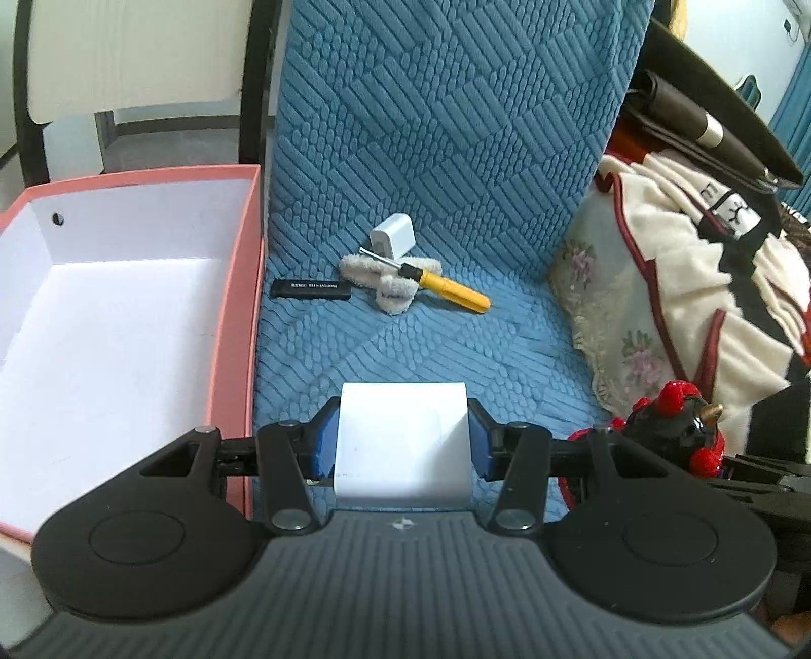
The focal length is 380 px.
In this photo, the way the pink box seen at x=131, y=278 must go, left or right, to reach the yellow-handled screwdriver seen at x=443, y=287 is right.
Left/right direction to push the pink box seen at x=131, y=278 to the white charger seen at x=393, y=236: right.
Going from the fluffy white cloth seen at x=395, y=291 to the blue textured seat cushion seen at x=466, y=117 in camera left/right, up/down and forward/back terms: 7 centimeters right, 17 centimeters up and 5 centimeters back.
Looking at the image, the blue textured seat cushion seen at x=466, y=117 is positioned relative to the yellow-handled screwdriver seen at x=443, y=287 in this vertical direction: up.
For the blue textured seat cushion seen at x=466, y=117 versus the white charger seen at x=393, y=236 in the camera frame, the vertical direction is up.
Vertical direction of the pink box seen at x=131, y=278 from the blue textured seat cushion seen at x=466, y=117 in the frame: down
